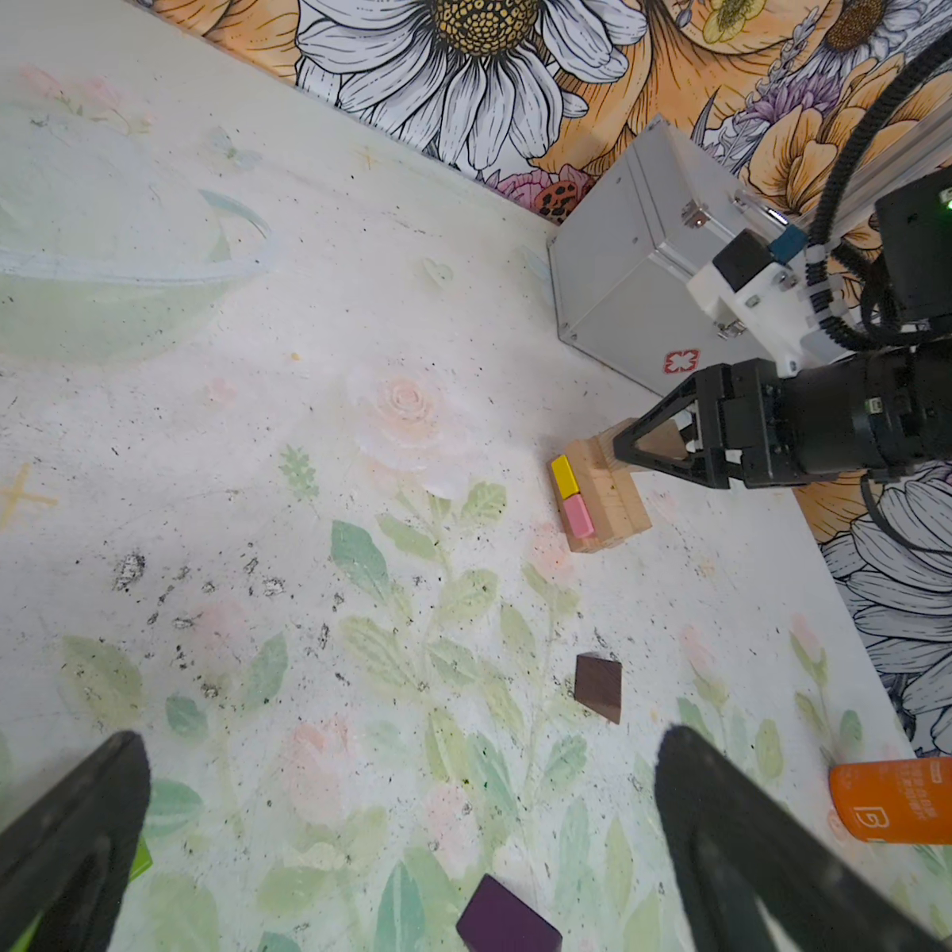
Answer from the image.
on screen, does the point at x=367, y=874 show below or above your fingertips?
below
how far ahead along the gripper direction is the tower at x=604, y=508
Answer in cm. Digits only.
26.9
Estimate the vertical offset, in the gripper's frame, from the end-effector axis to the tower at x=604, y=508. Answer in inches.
4.6 down
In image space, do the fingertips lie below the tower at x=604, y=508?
yes
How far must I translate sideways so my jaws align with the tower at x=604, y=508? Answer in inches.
5.8 right
